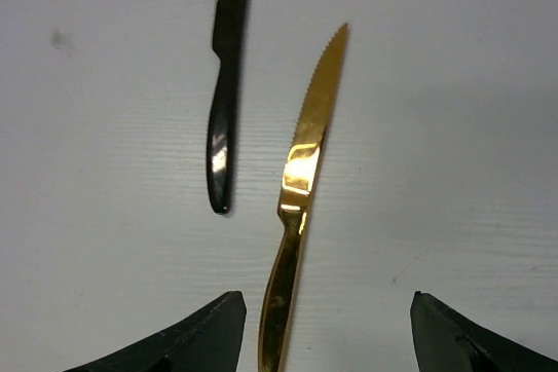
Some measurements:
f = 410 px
Prompt: is the gold knife at x=299, y=195 down or up from the black knife at x=220, y=124 in the photo? one word answer
Response: down

Prompt: Would moving the gripper left take it toward the black knife at x=220, y=124? (Y/N)
Response: Y

Prompt: Tell me: right or left, which direction moves the gripper away from the gold knife at x=299, y=195?
Response: right

Prompt: Would a 26 cm forward shift leave the gripper's fingertips beyond the black knife at x=220, y=124? (Y/N)
Response: Y

